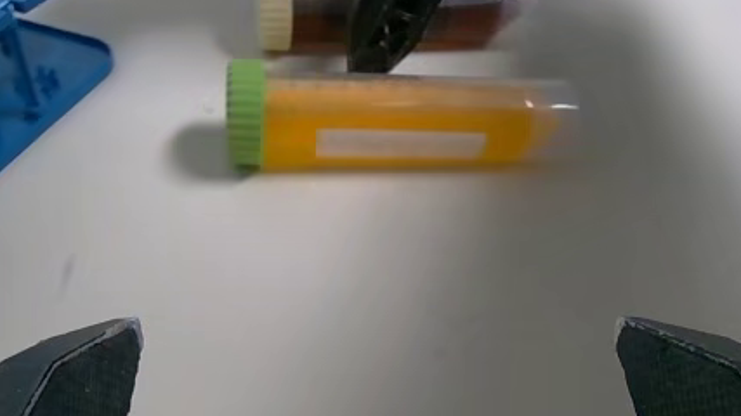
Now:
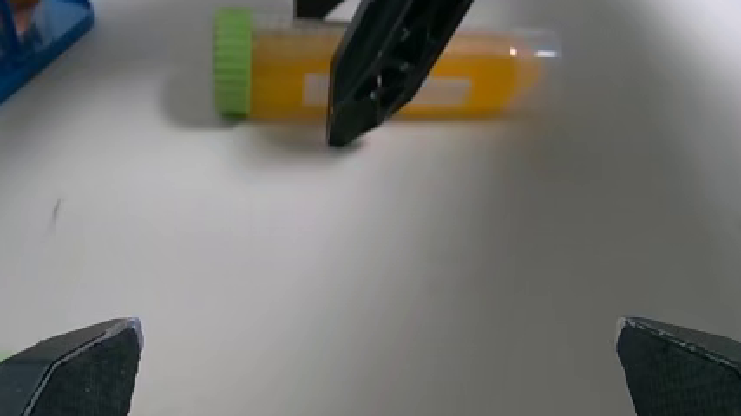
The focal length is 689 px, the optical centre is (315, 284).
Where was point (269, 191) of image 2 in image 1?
[281, 249]
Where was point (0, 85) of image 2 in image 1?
[17, 138]
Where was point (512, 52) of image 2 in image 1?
[528, 105]
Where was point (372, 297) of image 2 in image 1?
[383, 364]
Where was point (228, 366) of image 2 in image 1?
out of view
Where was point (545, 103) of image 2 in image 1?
[560, 153]
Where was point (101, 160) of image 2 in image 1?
[114, 215]
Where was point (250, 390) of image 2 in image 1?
out of view
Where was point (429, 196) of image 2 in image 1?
[442, 255]
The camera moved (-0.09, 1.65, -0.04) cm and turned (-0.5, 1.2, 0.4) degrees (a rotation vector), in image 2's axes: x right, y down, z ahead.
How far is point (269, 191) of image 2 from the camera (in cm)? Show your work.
In image 1: (281, 249)
Lens distortion: small
With the camera's turn undone = (281, 249) rotated by (0.5, -1.2, -0.4) degrees = (266, 243)
Disparity in y = 243 - 191 = 52 px
Pixels from centre = 243 - 284 = -41 px
Depth = (focal length × move down - pixels from centre × move ahead) / disparity = (689 × 1.65 - (-41) × (-0.04)) / 52 = (1136.85 - 1.64) / 52 = 1135.21 / 52 = 21.8 cm
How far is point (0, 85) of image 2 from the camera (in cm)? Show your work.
In image 1: (17, 138)
Lens distortion: small
With the camera's turn undone = (17, 138) rotated by (0.5, -1.2, -0.4) degrees = (-2, 132)
Disparity in y = 132 - 85 = 47 px
Pixels from centre = 132 - 284 = -152 px
Depth = (focal length × move down - pixels from centre × move ahead) / disparity = (689 × 1.65 - (-152) × (-0.04)) / 47 = (1136.85 - 6.08) / 47 = 1130.77 / 47 = 24.1 cm
